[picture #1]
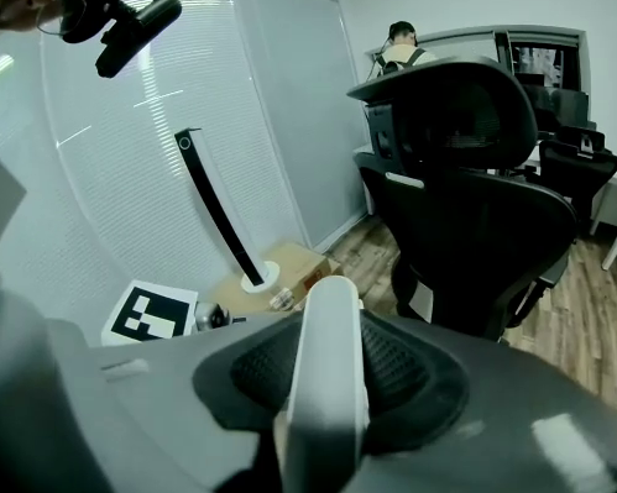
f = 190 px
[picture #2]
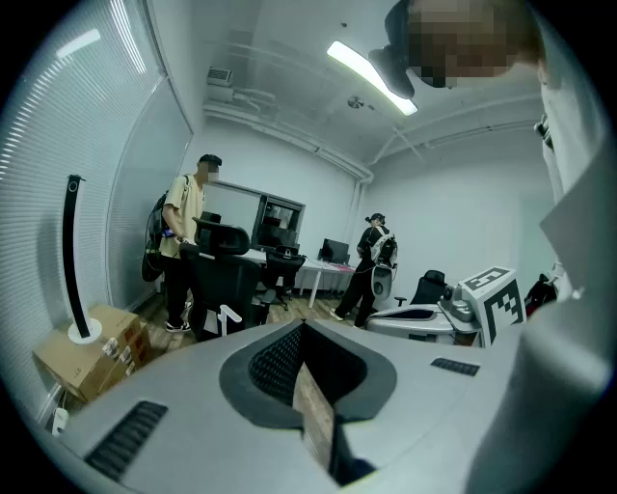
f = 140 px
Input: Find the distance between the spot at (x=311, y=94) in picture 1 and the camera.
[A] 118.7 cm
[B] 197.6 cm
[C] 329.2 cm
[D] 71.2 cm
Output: A
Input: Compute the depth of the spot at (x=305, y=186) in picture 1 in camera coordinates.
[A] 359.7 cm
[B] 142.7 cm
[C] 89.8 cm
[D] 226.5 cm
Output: B
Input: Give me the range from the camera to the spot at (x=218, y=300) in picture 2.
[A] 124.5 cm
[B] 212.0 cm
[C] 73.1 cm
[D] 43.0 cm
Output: C
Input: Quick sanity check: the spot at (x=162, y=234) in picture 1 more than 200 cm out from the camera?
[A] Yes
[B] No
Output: B
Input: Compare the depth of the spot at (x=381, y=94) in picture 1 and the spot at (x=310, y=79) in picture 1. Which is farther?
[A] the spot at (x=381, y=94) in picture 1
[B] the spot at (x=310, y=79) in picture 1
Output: B
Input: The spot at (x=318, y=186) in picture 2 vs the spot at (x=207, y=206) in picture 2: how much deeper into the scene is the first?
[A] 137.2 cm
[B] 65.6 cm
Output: B
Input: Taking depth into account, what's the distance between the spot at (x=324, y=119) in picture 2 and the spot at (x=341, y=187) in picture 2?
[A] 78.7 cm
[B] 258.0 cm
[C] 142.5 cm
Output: C
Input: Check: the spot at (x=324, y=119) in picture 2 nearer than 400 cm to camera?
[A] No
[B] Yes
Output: B
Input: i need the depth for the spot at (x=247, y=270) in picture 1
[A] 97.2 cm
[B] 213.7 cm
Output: A
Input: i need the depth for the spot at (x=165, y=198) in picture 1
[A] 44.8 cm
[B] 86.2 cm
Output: B
